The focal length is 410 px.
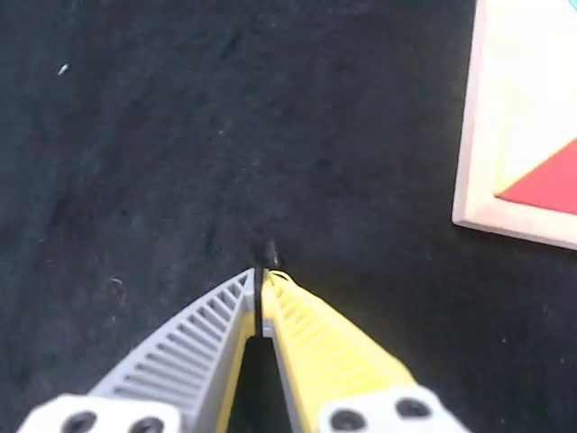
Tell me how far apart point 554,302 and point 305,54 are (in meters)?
0.125

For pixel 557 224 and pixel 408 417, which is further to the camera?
pixel 557 224

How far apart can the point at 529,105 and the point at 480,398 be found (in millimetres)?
105

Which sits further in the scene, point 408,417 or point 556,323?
point 556,323

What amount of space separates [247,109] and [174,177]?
0.035 metres

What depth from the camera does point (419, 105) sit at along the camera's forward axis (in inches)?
5.92

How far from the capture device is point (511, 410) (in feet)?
0.461

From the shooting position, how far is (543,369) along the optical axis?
143 mm

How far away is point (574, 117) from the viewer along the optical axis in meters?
0.150

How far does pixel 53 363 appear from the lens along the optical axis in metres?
0.132

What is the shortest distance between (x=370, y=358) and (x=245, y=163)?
81 mm

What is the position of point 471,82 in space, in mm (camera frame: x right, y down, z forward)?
(70, -47, 150)

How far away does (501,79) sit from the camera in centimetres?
15.0

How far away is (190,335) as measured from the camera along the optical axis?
9.4cm

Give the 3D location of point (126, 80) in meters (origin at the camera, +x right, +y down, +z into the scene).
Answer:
(-0.053, -0.046, 0.145)

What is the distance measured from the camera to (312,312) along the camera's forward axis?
3.98 inches

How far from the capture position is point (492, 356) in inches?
5.59

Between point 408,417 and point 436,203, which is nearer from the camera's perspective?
point 408,417

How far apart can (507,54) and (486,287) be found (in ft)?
0.280

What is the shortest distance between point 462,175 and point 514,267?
0.037m

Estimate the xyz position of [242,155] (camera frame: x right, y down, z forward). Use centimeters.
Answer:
(-1.3, -2.0, 14.4)
